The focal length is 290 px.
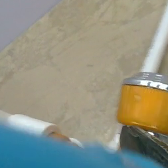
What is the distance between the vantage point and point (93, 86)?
1.723ft

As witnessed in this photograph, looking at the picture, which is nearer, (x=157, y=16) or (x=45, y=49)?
(x=157, y=16)

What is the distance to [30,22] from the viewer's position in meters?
0.643

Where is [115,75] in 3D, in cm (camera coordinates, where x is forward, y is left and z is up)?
(51.6, -5.5, 1.5)

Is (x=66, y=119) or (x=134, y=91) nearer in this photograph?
(x=134, y=91)

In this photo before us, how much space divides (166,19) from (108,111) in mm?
181

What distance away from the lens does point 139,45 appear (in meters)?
0.518

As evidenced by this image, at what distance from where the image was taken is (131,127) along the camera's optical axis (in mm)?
138

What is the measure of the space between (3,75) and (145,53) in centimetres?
31.3

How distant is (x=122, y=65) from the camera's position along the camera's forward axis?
0.517 meters

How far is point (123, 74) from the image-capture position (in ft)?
1.677

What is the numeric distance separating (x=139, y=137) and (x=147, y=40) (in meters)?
0.413

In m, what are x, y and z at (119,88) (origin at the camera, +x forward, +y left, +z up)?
(0.504, -0.060, -0.008)

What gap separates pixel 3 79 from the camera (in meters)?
0.623

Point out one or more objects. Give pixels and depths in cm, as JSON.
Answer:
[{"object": "amber cylinder", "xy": [152, 107], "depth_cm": 14.5}]

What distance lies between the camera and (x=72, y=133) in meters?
0.509

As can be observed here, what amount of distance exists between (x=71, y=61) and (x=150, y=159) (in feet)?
1.528

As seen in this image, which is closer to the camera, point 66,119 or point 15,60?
point 66,119
